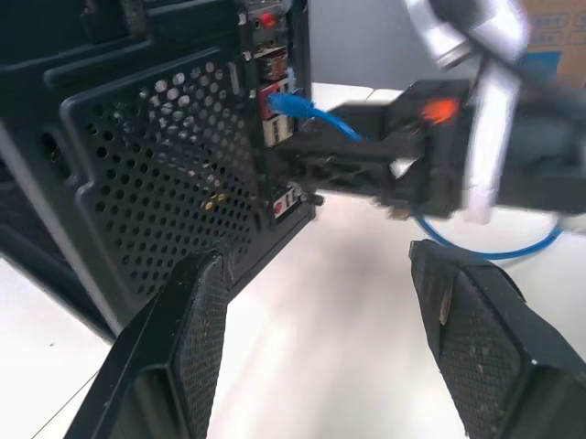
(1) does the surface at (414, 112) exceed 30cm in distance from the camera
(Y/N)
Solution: N
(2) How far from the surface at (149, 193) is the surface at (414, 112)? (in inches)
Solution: 5.0in
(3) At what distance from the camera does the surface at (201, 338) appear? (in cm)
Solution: 7.1cm
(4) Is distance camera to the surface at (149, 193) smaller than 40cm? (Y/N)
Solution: Y
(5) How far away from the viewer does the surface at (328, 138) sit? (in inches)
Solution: 7.7in
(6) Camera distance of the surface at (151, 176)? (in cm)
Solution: 17.3cm
